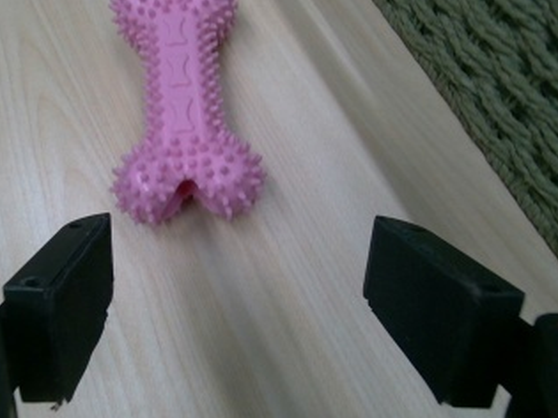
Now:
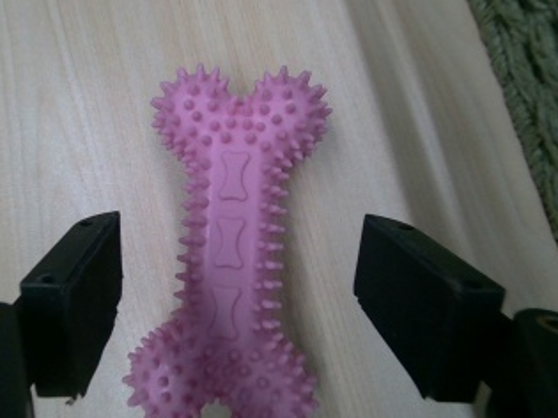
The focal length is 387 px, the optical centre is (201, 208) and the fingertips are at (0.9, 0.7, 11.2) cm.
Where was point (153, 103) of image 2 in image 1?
[110, 3]
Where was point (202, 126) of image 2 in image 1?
[147, 5]
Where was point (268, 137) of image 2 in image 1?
[196, 3]
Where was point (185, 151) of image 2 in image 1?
[137, 26]
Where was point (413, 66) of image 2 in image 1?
out of view
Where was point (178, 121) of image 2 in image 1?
[129, 5]
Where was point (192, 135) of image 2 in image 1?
[140, 13]
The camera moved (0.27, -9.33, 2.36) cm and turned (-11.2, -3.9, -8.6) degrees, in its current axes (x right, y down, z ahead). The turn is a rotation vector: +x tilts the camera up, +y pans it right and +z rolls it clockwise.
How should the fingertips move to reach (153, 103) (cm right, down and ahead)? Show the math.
Same point in image 1: (110, 3)
Lens distortion: small
With the camera's turn undone = (110, 3) rotated by (11.2, 3.9, 8.6) degrees = (168, -115)
Disparity in y = -115 - 103 = -218 px
Pixels from centre = -115 - 208 = -323 px
Depth = (focal length * move down - pixels from centre * move ahead) / disparity = (387 * (-9.33) - (-323) * 2.36) / (-218) = (-3610.71 - (-762.28)) / (-218) = -2848.43 / (-218) = 13.1 cm
Right of the camera = (x - centre x) * depth / focal length = (153 - 201) * 13.1 / 387 = -1.6 cm
Down from the camera = (y - centre y) * depth / focal length = (103 - 208) * 13.1 / 387 = -3.6 cm
From the fingertips = (right, down, depth) - fingertips = (-1.6, -3.6, 13.1) - (0.9, 0.7, 11.2) = (-2.5, -4.3, 1.9) cm
Is that point where the fingertips would close? no
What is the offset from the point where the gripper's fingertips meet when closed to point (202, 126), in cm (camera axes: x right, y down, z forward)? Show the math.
Same point in image 1: (147, 5)
Lens distortion: small
With the camera's turn undone = (147, 5) rotated by (11.2, 3.9, 8.6) degrees = (209, -107)
Disparity in y = -107 - 126 = -233 px
Pixels from centre = -107 - 208 = -315 px
Depth = (focal length * move down - pixels from centre * move ahead) / disparity = (387 * (-9.33) - (-315) * 2.36) / (-233) = (-3610.71 - (-743.4)) / (-233) = -2867.31 / (-233) = 12.3 cm
Right of the camera = (x - centre x) * depth / focal length = (202 - 201) * 12.3 / 387 = 0.0 cm
Down from the camera = (y - centre y) * depth / focal length = (126 - 208) * 12.3 / 387 = -2.6 cm
From the fingertips = (right, down, depth) - fingertips = (0.0, -2.6, 12.3) - (0.9, 0.7, 11.2) = (-0.9, -3.3, 1.1) cm
Is that point where the fingertips would close? no
